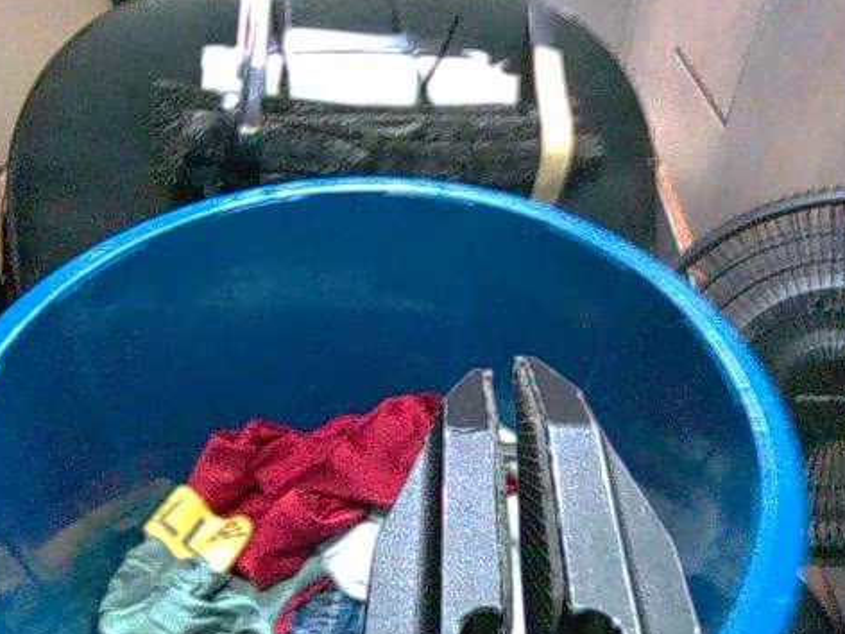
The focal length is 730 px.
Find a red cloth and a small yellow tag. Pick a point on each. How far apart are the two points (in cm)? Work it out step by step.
Red cloth: at (305, 488), depth ≈ 40.0 cm
Small yellow tag: at (185, 523), depth ≈ 38.5 cm
Gap across the image ≈ 6.4 cm
Depth gap = 40.0 - 38.5 = 1.5 cm
Total distance = √(gap across the image² + depth gap²) = √(6.4² + 1.5²) = 6.6 cm
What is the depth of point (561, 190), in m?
0.422
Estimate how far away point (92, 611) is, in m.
0.330
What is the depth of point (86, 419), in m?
0.334
